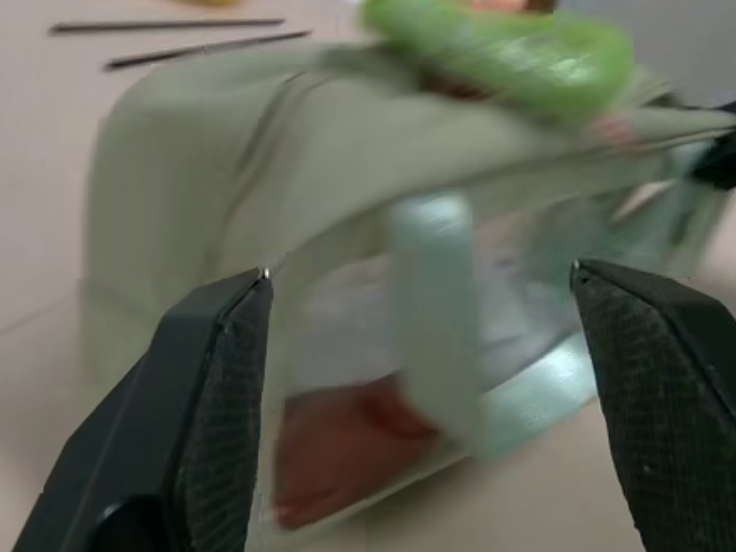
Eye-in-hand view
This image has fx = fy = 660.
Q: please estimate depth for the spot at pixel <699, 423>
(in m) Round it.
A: 0.07 metres
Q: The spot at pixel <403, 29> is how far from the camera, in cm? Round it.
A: 18 centimetres
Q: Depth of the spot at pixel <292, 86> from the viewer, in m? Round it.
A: 0.18 metres
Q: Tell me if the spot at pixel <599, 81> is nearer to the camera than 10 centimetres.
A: no
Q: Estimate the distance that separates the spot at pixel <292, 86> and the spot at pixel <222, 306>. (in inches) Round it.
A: 4 inches
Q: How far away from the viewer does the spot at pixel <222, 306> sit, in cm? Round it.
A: 8 centimetres
